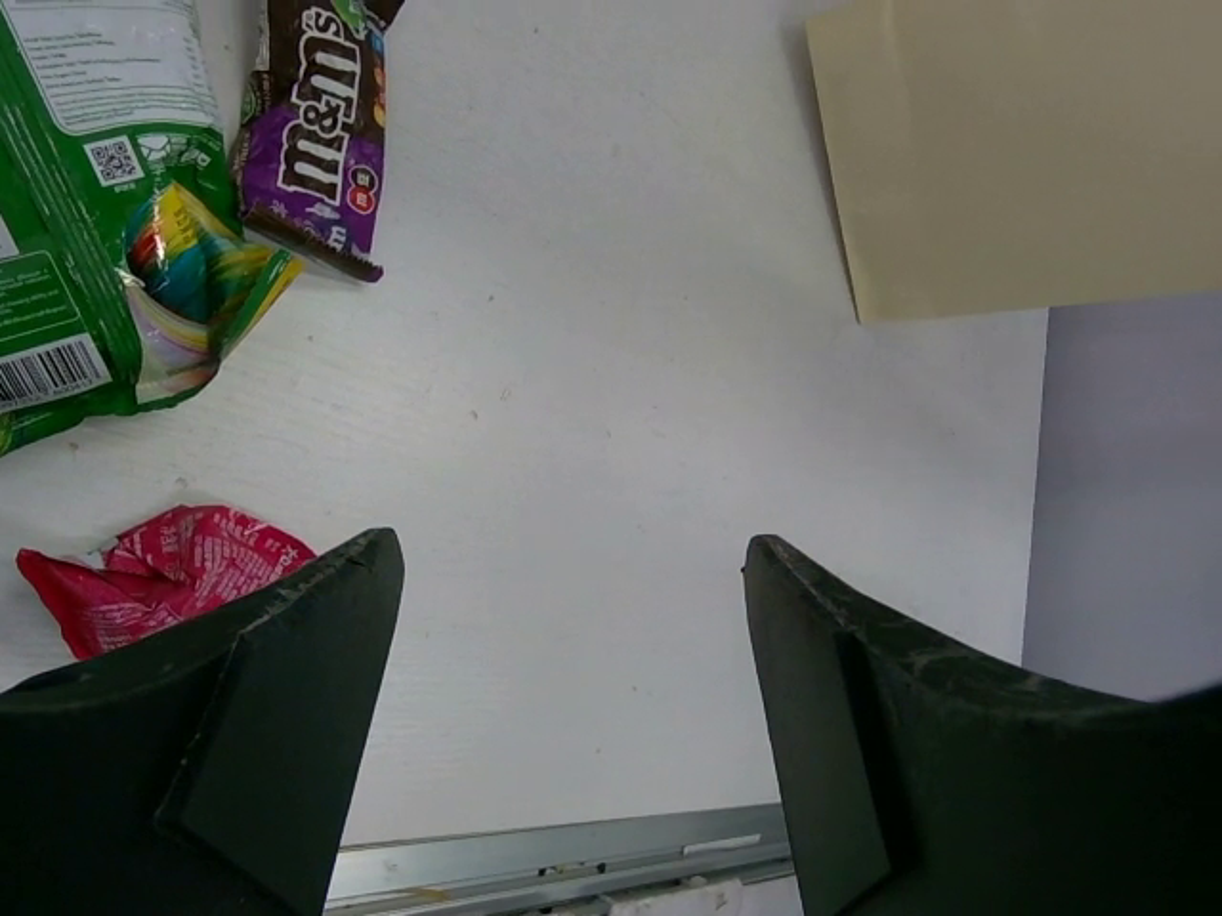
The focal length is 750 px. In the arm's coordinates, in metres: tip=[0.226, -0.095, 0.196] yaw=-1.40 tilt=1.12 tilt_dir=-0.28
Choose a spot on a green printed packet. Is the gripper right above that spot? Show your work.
Green printed packet: pixel (77, 229)
Spot straight below the gripper: (278, 528)
Offset right in the picture: about -0.068 m
Offset up in the picture: about 0.089 m
Picture right, in the arm's axes = (cos(yaw), sin(yaw)) = (cos(-1.40), sin(-1.40)) = (0.170, -0.985)
Picture up, in the arm's axes = (-sin(yaw), cos(yaw)) = (0.985, 0.170)
Move = offset right * picture right + offset up * picture up = -0.068 * (0.170, -0.985) + 0.089 * (0.985, 0.170) = (0.076, 0.082) m
Goal = tip + move = (0.226, -0.095) + (0.076, 0.082) = (0.302, -0.013) m
Length of the move = sqrt(0.076^2 + 0.082^2) = 0.112 m
Lined up (within 0.02 m)? 0.112 >= 0.02, so no
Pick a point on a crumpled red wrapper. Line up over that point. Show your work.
Crumpled red wrapper: pixel (163, 573)
Spot straight below the gripper: (278, 528)
Offset right in the picture: about -0.039 m
Offset up in the picture: about -0.014 m
Picture right, in the arm's axes = (cos(yaw), sin(yaw)) = (cos(-1.40), sin(-1.40)) = (0.170, -0.985)
Picture up, in the arm's axes = (-sin(yaw), cos(yaw)) = (0.985, 0.170)
Move = offset right * picture right + offset up * picture up = -0.039 * (0.170, -0.985) + (-0.014) * (0.985, 0.170) = (-0.020, 0.036) m
Goal = tip + move = (0.226, -0.095) + (-0.020, 0.036) = (0.206, -0.059) m
Length of the move = sqrt((-0.020)^2 + 0.036^2) = 0.041 m
Lined up before the move (within 0.02 m)? 0.041 >= 0.02, so no
